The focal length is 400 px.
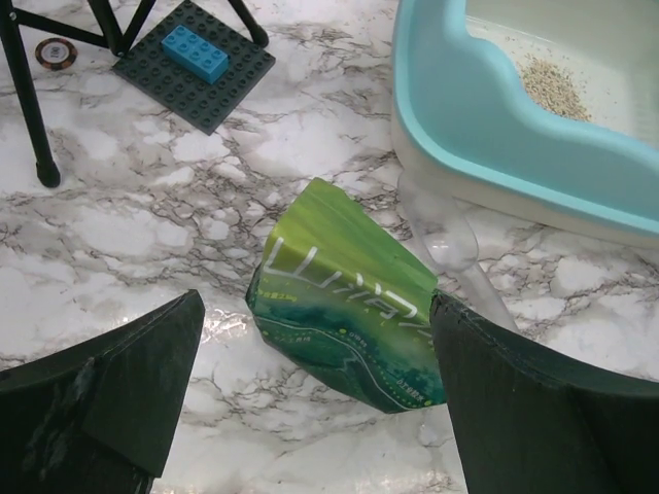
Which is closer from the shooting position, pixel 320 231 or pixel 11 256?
pixel 320 231

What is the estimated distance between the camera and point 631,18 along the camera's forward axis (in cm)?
52.3

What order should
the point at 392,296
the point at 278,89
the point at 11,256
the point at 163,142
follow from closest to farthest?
1. the point at 392,296
2. the point at 11,256
3. the point at 163,142
4. the point at 278,89

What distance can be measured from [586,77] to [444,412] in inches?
19.91

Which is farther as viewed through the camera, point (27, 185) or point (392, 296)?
point (27, 185)

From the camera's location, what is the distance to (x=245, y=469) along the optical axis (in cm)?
36.6

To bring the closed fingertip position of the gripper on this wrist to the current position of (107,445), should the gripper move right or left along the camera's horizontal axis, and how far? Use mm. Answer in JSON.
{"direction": "left", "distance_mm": 43}

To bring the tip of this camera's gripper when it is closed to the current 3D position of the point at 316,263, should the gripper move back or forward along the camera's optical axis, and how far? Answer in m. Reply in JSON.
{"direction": "forward", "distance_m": 0.082}

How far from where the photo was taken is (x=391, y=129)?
0.46 meters

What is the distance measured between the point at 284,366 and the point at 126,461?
1.004 ft

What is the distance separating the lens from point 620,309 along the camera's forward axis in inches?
19.01

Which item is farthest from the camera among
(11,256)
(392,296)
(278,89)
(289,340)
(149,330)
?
(278,89)

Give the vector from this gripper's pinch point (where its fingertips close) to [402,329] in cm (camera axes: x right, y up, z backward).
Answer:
(5.2, -3.2, -11.4)

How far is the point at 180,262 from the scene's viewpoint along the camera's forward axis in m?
0.40

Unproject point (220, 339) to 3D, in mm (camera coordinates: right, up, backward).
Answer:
(-108, -85, -391)

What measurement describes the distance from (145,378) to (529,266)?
1.529 ft

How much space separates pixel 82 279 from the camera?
0.38m

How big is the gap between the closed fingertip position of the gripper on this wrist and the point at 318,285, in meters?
0.10

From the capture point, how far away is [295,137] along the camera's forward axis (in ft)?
1.51

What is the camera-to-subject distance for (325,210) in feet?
0.90

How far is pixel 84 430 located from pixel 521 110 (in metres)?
0.35

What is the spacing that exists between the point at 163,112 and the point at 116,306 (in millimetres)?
214

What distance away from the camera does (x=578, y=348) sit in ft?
1.50

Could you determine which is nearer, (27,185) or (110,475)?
(110,475)

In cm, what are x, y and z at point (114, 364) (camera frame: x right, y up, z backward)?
(-4.9, -2.5, -9.0)

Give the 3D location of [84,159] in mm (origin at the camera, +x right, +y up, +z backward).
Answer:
(-255, 96, -412)

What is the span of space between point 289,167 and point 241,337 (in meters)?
0.19
